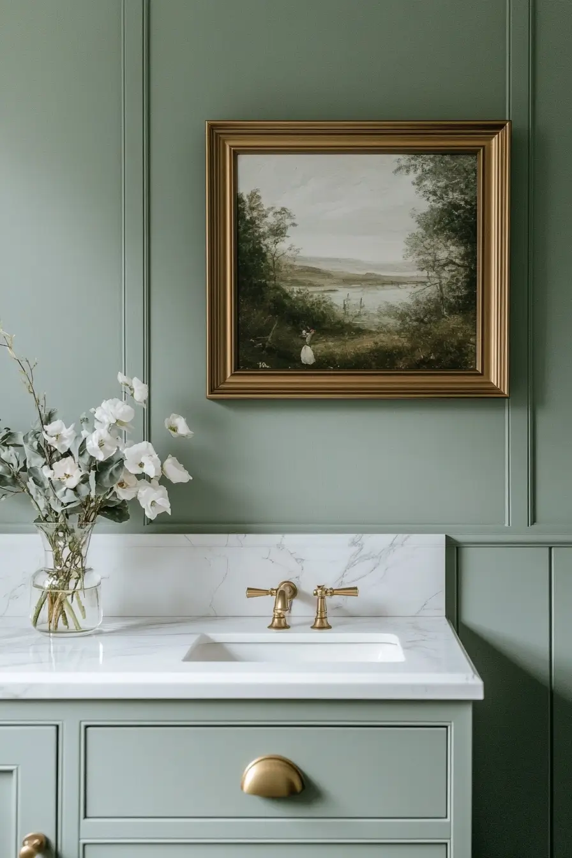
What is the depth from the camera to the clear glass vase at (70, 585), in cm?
155.9
